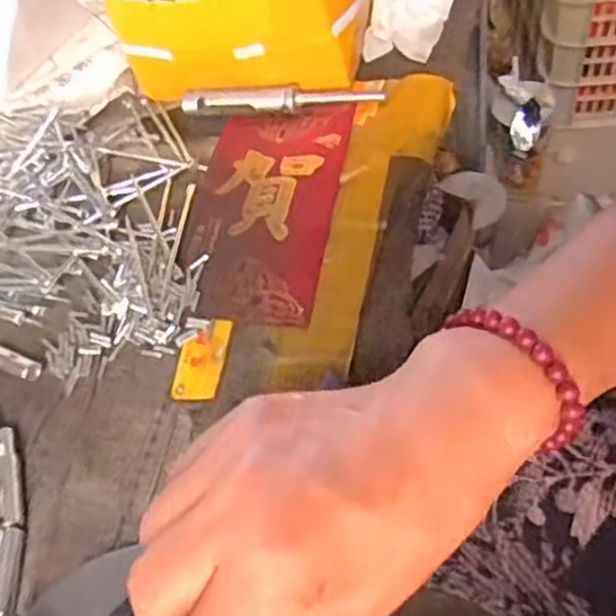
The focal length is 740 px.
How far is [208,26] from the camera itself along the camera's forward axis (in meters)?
0.428

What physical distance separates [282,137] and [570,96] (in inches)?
32.00

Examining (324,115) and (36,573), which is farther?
(324,115)

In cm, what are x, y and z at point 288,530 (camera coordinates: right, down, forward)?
(-0.6, 6.8, 24.3)

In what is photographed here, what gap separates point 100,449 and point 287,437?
0.145 metres

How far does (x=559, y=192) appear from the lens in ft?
3.597

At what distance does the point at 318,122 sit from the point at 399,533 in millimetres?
281

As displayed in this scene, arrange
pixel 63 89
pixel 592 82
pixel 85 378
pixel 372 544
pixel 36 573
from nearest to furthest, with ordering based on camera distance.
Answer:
pixel 372 544, pixel 36 573, pixel 85 378, pixel 63 89, pixel 592 82

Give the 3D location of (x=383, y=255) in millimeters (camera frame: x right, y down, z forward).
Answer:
(41, -31, 407)

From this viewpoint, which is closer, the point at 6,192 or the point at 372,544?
the point at 372,544

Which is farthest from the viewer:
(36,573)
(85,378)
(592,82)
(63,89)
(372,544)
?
(592,82)

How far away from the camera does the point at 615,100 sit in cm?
112.2

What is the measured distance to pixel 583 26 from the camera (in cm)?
100.0

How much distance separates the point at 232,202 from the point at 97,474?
170mm

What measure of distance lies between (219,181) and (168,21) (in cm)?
10.2

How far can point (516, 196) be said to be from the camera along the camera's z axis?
1092mm

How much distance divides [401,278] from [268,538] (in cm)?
19.7

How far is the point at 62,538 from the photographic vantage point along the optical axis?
35.5 cm

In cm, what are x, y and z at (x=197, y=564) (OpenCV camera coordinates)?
(-3.7, 8.3, 25.6)

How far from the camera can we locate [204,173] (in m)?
0.457

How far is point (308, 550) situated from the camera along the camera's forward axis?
24.4 cm

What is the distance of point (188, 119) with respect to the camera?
0.489 meters

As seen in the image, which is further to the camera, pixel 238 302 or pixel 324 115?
pixel 324 115
